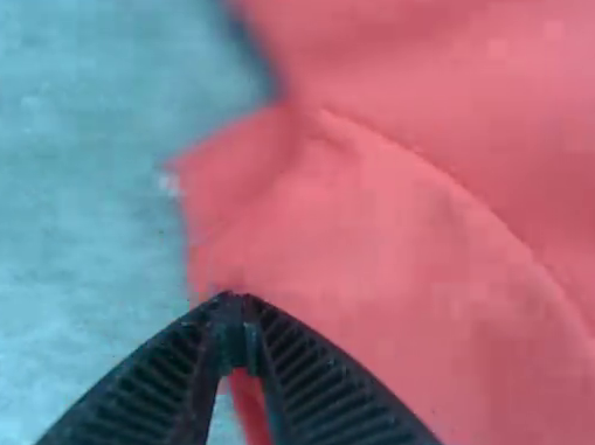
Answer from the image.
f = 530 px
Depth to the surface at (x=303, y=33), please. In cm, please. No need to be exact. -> Approximately 12 centimeters.
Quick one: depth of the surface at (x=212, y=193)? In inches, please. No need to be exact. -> Approximately 5 inches.
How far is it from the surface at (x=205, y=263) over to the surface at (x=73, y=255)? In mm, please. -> Approximately 33 millimeters.
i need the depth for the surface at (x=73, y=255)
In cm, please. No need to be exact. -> Approximately 13 centimeters.
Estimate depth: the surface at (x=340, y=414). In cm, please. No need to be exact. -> Approximately 9 centimeters.
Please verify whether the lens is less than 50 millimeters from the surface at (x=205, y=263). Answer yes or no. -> No.
